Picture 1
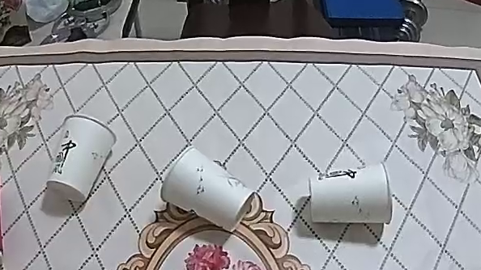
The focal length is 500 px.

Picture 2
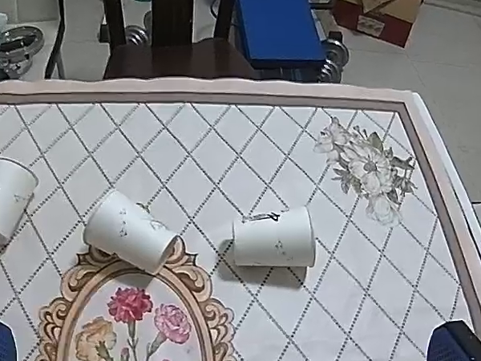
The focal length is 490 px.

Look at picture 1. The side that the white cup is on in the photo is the right.
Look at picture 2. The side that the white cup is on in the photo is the left.
